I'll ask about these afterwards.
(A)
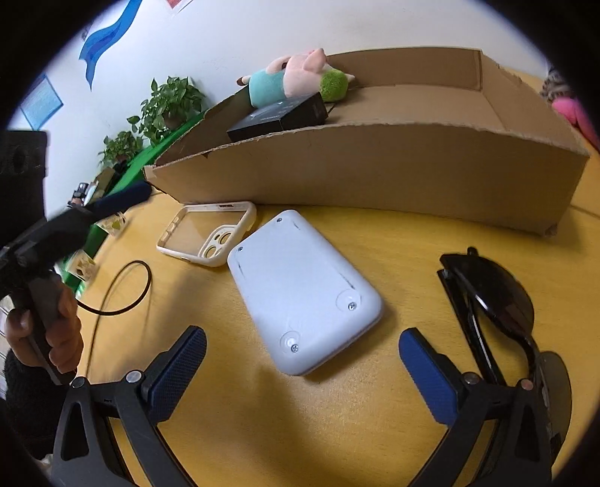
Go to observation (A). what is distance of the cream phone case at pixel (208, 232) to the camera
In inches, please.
9.3

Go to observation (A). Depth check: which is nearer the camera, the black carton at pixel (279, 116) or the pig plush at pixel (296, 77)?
black carton

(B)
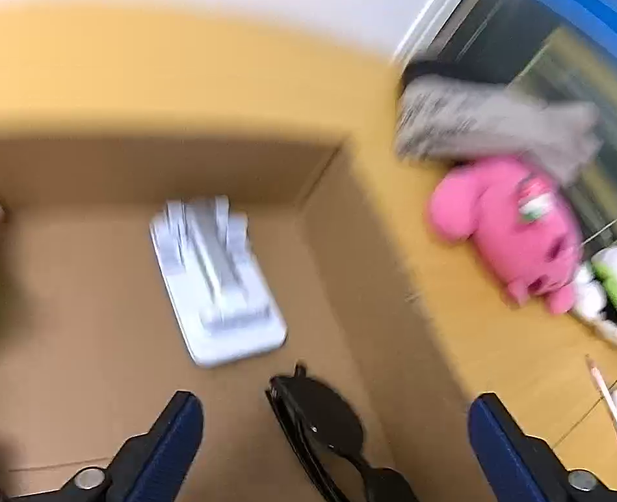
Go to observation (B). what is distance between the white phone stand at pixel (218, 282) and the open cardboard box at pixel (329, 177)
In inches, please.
4.7

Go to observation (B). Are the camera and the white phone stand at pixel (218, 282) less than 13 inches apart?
Yes.

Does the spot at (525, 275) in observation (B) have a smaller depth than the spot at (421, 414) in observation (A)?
No.

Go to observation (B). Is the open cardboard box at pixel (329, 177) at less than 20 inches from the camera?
Yes.

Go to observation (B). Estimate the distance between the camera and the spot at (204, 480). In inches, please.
7.4

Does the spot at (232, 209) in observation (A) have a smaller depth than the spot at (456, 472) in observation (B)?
No.

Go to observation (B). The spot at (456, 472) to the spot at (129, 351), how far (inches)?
8.0

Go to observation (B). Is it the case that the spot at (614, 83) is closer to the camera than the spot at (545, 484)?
No.

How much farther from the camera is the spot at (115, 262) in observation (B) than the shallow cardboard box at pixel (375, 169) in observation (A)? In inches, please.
4.8

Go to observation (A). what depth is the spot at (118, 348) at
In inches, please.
7.7

